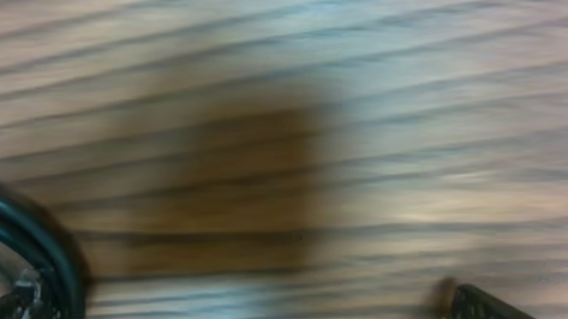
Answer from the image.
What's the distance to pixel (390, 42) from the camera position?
0.093 metres
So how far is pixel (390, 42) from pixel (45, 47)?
0.081 metres
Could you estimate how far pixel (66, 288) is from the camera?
0.091 metres
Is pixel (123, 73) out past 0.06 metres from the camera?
yes
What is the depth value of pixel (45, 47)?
0.088 metres
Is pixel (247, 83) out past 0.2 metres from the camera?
no
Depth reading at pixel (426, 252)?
0.100 metres
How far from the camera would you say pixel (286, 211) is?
0.096 metres
